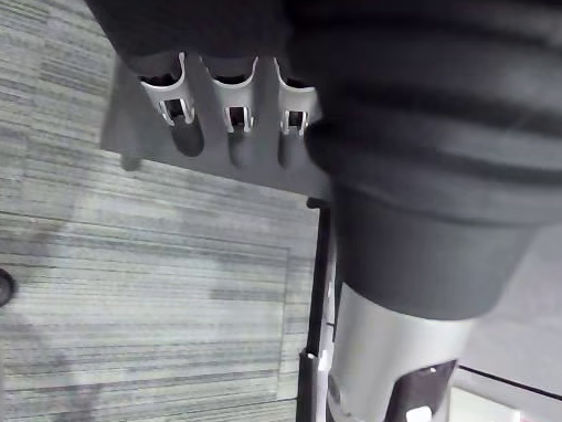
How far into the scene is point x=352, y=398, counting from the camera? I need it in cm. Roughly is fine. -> 12 centimetres
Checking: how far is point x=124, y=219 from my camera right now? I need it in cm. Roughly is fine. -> 59 centimetres
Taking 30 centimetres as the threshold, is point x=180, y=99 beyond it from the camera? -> nope
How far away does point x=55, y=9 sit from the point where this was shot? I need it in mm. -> 546 millimetres
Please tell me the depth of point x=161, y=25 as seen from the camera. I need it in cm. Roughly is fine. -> 6 centimetres
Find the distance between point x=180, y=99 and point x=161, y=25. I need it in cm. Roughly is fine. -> 7 centimetres
